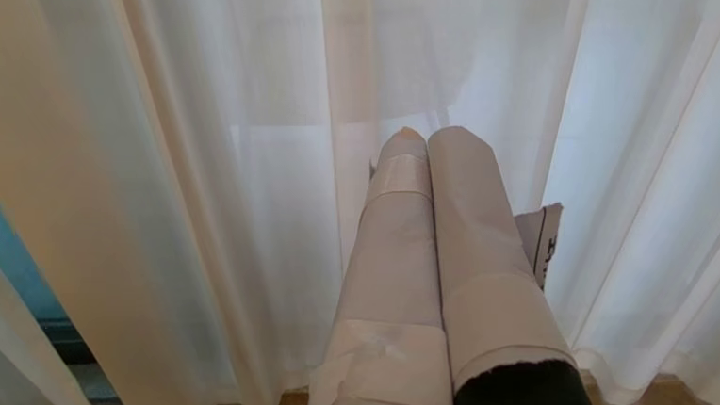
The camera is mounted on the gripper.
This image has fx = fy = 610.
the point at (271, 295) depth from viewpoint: 1.02 meters.
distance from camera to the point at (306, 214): 0.87 meters.
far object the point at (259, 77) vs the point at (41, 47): The point at (259, 77).
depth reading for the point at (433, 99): 0.70 meters.
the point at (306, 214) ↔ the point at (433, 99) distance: 0.27 meters.
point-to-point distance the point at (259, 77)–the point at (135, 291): 0.38 meters.
